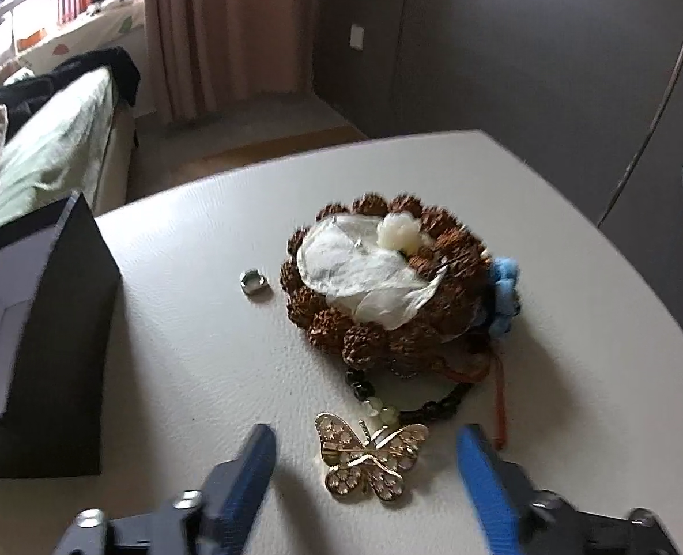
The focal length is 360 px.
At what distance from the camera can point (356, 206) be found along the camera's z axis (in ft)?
0.556

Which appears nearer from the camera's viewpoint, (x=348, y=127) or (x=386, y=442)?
(x=386, y=442)

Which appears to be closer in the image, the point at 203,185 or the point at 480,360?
the point at 480,360

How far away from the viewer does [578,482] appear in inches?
4.01

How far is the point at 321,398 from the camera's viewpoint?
0.130 metres

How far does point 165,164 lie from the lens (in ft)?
3.658

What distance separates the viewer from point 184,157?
1.142 m

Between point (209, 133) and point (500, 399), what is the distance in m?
1.416

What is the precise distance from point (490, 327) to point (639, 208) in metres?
0.518

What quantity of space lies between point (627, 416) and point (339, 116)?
144.1cm

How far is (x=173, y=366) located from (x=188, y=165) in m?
1.147

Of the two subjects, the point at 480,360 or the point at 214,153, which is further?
the point at 214,153

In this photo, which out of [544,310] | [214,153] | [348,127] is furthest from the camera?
[348,127]

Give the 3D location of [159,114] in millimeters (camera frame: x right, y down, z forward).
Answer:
(-748, -701, 1220)

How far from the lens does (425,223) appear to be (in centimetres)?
15.3

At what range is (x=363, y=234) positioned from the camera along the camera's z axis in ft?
0.482

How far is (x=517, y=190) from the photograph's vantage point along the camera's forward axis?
0.232 metres

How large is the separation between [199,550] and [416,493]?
8.1 centimetres

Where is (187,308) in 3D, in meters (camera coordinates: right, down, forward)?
(-0.074, 0.013, 0.158)

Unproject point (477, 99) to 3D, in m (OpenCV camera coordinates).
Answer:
(0.292, -0.414, 0.688)

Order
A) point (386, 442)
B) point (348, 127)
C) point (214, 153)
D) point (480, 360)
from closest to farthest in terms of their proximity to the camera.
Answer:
point (386, 442) → point (480, 360) → point (214, 153) → point (348, 127)

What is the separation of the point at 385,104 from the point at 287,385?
1097 mm

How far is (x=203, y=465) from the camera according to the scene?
110 millimetres
